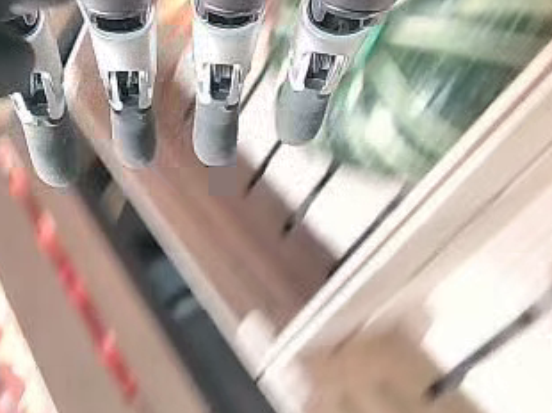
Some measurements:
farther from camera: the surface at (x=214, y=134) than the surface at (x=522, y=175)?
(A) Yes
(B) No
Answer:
B
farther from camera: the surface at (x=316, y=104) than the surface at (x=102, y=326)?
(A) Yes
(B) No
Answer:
B
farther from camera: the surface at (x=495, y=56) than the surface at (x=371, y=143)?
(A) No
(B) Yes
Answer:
A
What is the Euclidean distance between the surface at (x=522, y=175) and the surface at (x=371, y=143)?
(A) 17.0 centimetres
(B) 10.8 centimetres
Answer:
B
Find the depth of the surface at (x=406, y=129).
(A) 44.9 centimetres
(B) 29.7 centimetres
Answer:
A
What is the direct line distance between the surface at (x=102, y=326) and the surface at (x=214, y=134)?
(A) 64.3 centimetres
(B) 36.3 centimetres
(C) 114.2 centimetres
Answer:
B
